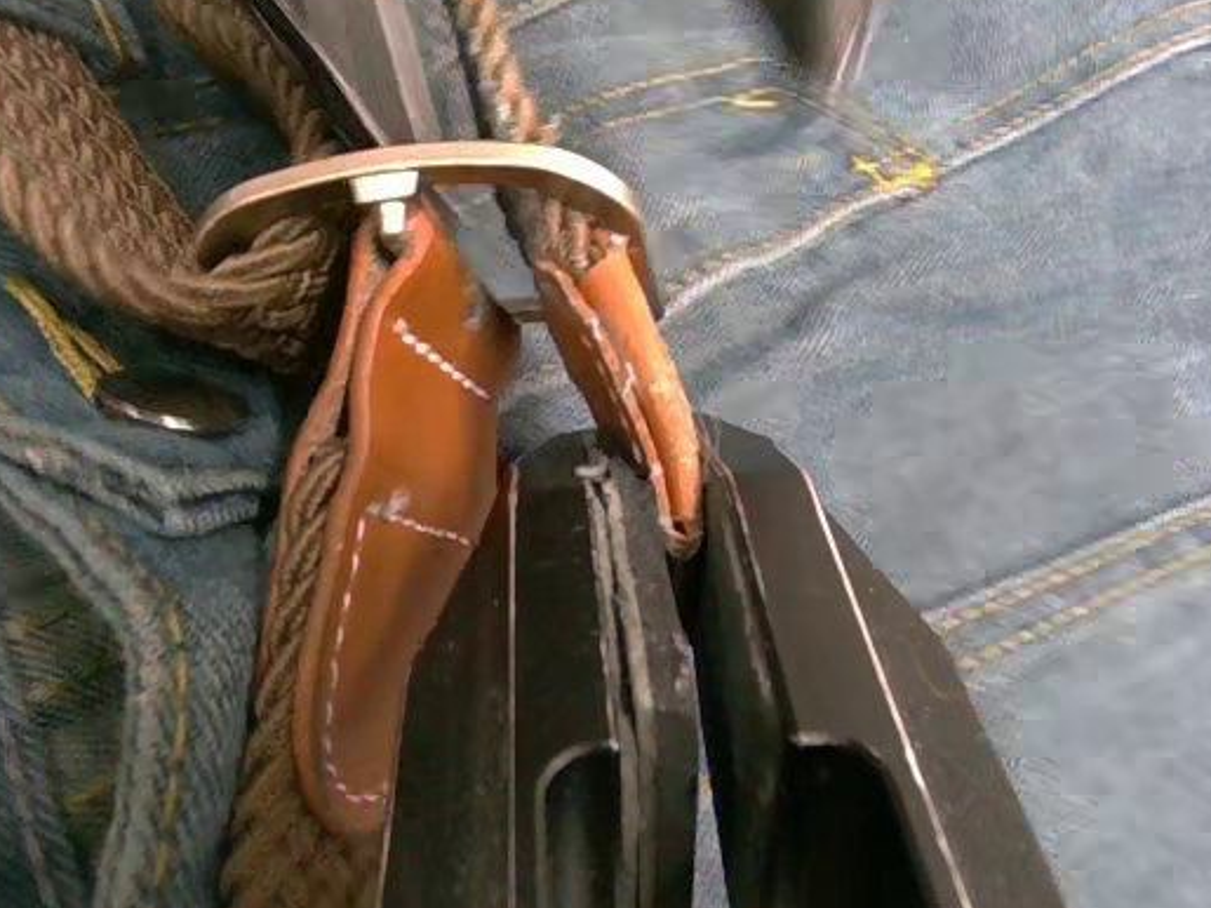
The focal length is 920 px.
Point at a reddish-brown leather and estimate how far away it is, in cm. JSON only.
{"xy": [433, 358], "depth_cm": 9.3}
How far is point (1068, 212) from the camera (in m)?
0.184
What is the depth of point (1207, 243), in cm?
19.1
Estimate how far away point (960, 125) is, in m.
0.188
